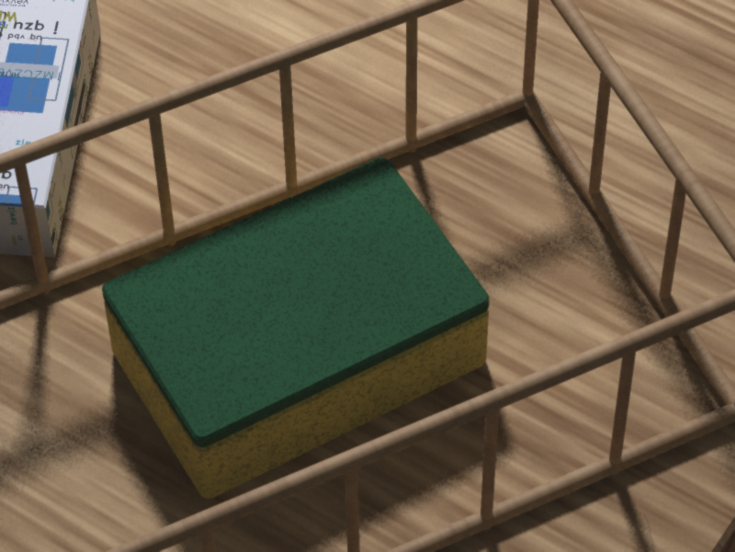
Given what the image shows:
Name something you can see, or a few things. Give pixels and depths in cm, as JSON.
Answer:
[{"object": "sponge", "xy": [296, 325], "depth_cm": 81.8}]

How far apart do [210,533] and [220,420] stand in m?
0.067

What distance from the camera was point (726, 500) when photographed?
0.823 m

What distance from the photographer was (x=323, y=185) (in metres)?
0.852

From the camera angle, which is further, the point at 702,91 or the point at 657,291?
the point at 702,91

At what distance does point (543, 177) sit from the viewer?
90.2 centimetres

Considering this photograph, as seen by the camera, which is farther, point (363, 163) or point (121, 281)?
point (363, 163)

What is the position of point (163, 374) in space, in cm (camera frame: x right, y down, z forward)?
(-6.6, 3.2, 80.7)

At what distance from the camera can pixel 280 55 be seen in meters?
0.834

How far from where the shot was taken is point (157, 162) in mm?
847

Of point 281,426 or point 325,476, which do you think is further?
point 281,426

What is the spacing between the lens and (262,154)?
910mm

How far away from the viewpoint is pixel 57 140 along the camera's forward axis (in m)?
0.814

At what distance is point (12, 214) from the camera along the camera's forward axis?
0.864 meters

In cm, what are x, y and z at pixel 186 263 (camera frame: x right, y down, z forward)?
(-6.0, -0.4, 83.3)

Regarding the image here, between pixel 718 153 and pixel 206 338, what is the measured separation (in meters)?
0.213

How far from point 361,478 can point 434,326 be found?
5.8 cm

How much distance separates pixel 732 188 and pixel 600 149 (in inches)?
2.38
